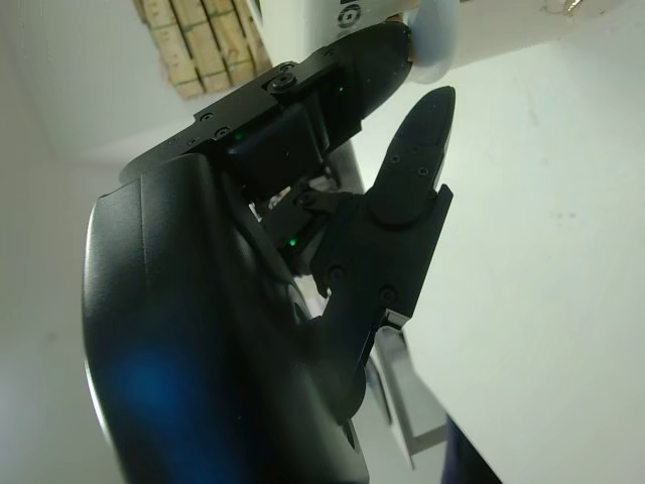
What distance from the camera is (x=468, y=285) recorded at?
1.285ft

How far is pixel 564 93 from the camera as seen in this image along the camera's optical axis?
0.183 meters

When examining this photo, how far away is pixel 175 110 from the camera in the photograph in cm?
295.1

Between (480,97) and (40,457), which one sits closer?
(480,97)

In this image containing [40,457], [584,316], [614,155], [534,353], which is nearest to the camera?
[614,155]

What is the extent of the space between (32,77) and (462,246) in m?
3.391

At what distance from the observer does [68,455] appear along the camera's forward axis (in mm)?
2055

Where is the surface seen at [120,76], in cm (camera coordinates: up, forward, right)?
(138.7, 260.7, -170.6)

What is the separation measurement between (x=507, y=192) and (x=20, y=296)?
9.436ft

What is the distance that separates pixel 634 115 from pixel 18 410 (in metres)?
3.134

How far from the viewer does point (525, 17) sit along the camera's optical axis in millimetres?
122

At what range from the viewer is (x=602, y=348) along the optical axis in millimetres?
226

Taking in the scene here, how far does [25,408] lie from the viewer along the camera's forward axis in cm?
199.0

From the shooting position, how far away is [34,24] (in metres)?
2.184

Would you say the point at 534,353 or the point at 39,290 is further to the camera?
the point at 39,290

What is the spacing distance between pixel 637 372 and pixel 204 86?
343.6 centimetres

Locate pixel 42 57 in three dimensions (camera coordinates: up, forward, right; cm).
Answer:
(139.8, 230.4, -215.9)
